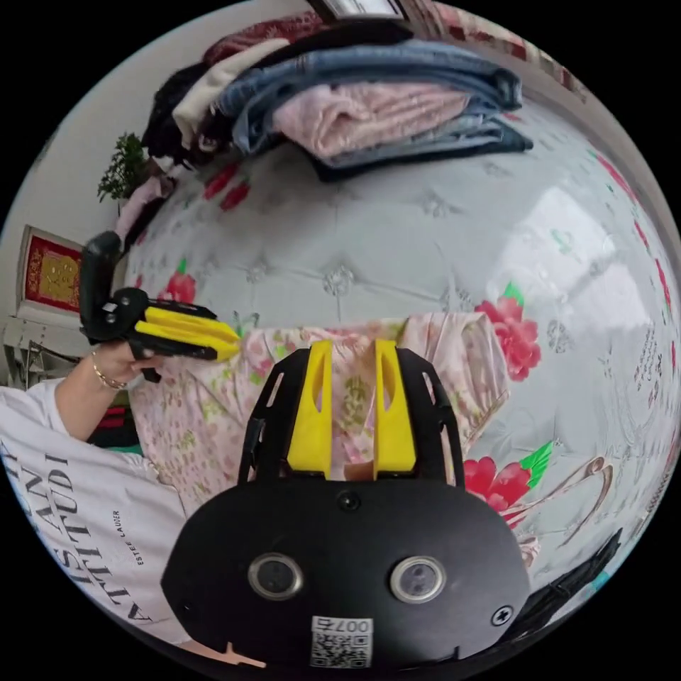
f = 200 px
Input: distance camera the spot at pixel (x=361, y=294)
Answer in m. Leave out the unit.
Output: 0.178
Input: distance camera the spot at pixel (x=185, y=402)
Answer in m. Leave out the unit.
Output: 0.224
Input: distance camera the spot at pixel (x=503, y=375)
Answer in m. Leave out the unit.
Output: 0.123
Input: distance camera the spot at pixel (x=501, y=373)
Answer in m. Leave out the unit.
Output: 0.124
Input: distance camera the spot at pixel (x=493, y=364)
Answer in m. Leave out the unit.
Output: 0.127
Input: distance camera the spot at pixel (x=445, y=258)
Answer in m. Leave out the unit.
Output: 0.159
